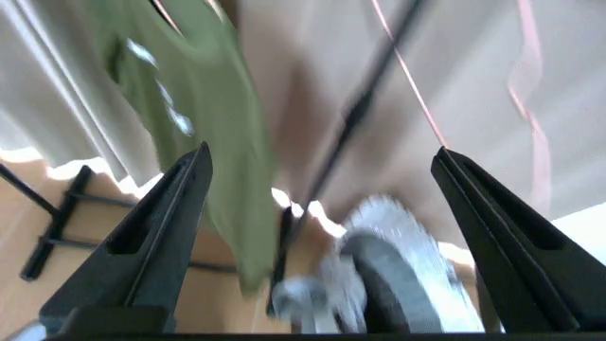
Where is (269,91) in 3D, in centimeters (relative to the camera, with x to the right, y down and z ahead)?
(-7.2, -17.9, 67.5)

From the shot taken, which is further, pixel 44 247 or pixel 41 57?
pixel 44 247

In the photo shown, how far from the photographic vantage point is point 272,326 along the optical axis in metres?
0.971

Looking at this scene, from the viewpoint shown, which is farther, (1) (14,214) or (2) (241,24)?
(1) (14,214)

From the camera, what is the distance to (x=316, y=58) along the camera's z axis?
0.585 metres

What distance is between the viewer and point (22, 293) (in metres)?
0.860

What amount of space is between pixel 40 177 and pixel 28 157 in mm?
73

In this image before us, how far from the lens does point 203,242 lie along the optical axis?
1.040 meters

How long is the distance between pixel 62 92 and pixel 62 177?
19.76 inches

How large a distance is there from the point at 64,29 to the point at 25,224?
0.727 meters

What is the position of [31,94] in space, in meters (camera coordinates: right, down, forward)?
(-0.588, -0.169, 0.647)

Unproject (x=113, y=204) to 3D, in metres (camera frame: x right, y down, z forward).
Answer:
(-0.643, 0.110, 1.023)

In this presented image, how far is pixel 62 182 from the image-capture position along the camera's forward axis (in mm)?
1021

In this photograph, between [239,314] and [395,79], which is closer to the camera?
[395,79]

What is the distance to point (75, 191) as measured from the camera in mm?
1012

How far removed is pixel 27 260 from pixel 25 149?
0.346m

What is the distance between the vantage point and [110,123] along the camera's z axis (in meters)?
0.808

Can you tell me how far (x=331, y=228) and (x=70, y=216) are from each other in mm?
913

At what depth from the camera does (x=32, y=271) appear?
2.903 ft

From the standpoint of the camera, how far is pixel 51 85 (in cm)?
64.0

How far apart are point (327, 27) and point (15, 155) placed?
106.0 centimetres
